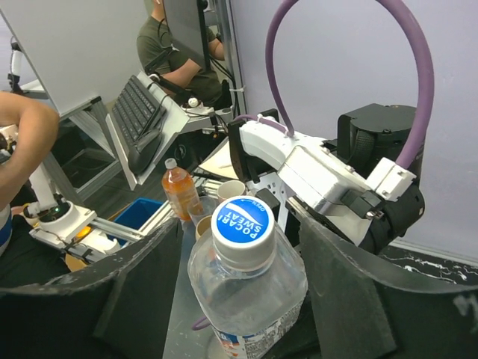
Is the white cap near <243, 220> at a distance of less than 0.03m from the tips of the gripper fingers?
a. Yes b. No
a
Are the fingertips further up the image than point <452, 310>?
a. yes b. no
a
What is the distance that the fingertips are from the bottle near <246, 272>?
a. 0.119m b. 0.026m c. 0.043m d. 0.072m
b
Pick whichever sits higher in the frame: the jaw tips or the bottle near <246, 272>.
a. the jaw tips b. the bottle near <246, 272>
a
